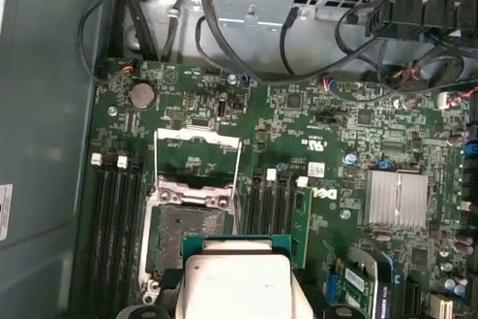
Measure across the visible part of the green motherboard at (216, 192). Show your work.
Physical size ≈ 30.2 cm
Edges: (84, 188), (460, 201)
Size in pixels = √((460 - 84)² + (201 - 188)²) = 376 px
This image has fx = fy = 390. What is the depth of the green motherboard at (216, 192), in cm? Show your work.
Depth = focal length × physical size / size in pixels = 390 × 30.2 / 376 = 31.3 cm
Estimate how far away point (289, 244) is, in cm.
16.2
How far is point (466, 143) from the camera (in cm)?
30.5
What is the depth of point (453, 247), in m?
0.301
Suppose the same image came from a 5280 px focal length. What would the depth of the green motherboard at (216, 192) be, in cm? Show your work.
Depth = focal length × physical size / size in pixels = 5280 × 30.2 / 376 = 424.1 cm
